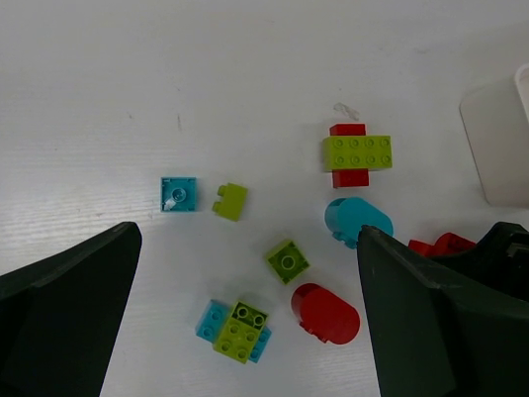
Rejecting the object shown lower in the frame, which of the red lego @ (324, 315) or the small green brick @ (351, 151) would be chosen?
the small green brick
For the longest reach from an image edge to the small green brick @ (351, 151), should the arm enter from the left or right edge?
left
